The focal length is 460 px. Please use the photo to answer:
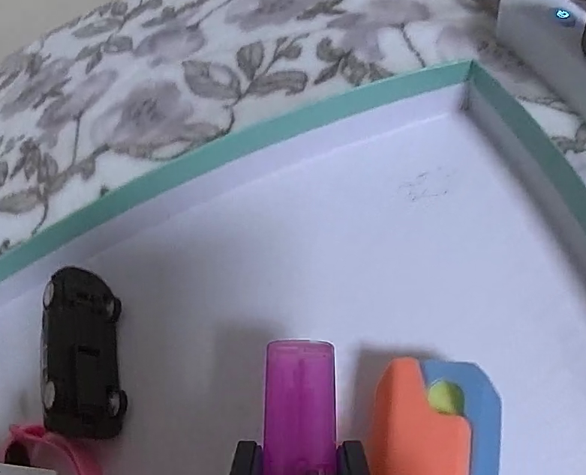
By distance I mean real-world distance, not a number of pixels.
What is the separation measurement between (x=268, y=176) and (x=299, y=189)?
0.017 m

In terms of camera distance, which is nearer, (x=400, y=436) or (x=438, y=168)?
(x=400, y=436)

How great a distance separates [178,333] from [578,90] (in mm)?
226

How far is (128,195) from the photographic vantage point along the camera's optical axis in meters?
0.202

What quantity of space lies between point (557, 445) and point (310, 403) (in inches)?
3.67

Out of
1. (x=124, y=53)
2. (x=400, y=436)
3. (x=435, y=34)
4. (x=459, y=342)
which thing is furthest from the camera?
(x=124, y=53)

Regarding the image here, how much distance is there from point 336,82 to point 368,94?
0.051 m

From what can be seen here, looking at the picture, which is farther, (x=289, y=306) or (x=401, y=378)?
(x=289, y=306)

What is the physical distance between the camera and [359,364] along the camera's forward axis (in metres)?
0.161

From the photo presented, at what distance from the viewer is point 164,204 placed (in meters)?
0.210

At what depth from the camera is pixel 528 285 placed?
16.3cm

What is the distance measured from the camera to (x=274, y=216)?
203 mm

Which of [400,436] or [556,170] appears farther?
[556,170]

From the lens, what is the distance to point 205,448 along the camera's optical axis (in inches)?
6.17

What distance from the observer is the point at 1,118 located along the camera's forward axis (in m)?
0.332

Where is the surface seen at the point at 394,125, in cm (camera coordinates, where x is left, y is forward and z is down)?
(-4.7, 21.2, -5.4)

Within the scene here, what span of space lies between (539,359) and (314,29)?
0.231 m

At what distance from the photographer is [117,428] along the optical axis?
163mm

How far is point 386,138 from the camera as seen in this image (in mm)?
213

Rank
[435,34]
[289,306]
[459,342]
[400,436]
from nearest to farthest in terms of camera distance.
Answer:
[400,436]
[459,342]
[289,306]
[435,34]

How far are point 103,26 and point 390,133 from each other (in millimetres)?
296

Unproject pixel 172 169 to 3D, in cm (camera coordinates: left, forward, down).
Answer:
(5.3, 19.9, -3.1)

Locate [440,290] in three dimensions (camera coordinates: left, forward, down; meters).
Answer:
(-0.056, 0.170, 0.019)
